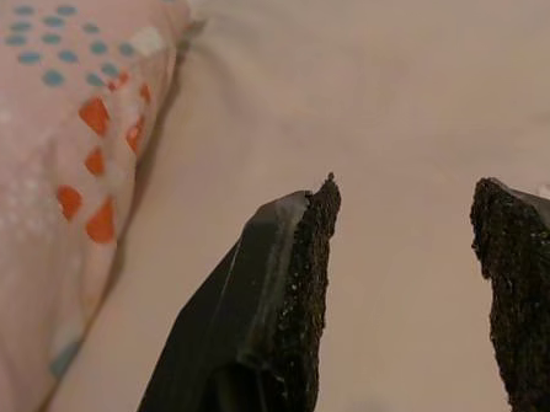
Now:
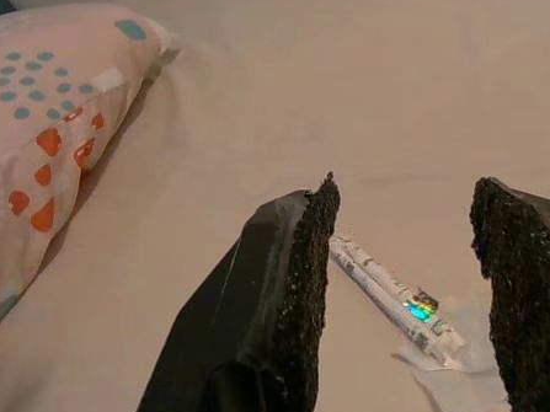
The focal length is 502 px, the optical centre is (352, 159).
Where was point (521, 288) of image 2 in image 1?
on the gripper
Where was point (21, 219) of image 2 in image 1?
[75, 226]
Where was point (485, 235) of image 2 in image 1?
on the gripper
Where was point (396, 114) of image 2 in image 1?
[527, 50]
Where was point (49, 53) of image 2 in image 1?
[70, 7]
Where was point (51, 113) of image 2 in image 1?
[91, 79]
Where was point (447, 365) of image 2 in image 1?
out of view
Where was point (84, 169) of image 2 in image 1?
[137, 156]
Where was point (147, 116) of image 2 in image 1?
[191, 93]
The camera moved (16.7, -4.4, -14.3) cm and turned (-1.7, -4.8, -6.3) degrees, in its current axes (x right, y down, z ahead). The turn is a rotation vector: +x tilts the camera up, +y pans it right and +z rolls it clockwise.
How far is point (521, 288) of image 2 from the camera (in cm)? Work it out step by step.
In image 1: it moves with the camera, so can't triangulate
Depth ≈ 8.1 cm
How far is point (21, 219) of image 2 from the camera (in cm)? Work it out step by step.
In image 1: (75, 226)
Lens distortion: small
With the camera's turn undone = (75, 226) rotated by (1.7, 4.8, 6.3) degrees = (124, 181)
Disparity in x = 124 − 21 = 103 px
Pixels from centre = 124 − 352 = -228 px
Depth = (focal length × move right − pixels from centre × move ahead) ÷ disparity = (502 × 16.7 − (-228) × (-14.3)) ÷ 103 = (8383.4 − 3260.4) ÷ 103 = 5123 ÷ 103 = 49.7 cm
